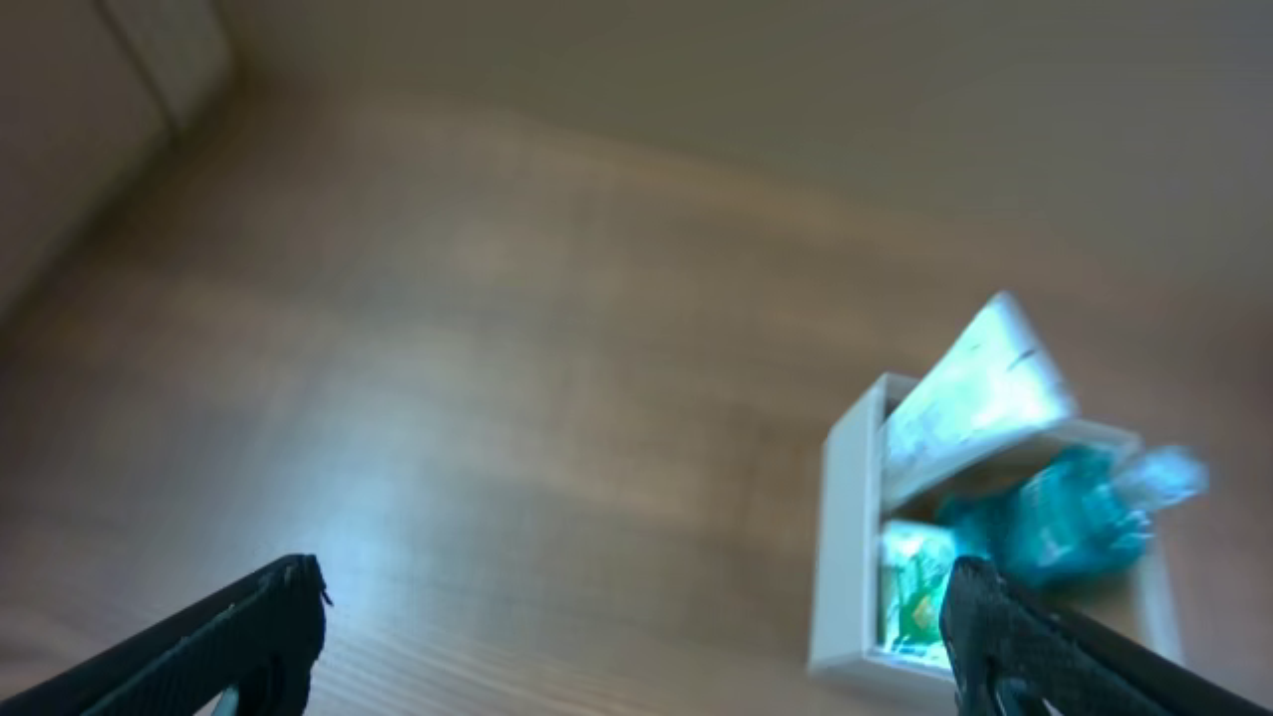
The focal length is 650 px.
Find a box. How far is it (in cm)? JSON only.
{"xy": [1124, 603], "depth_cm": 42.0}
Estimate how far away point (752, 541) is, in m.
0.488
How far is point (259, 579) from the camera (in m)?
0.082
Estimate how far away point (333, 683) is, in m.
0.416
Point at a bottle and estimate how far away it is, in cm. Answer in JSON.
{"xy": [1063, 530], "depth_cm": 41.8}
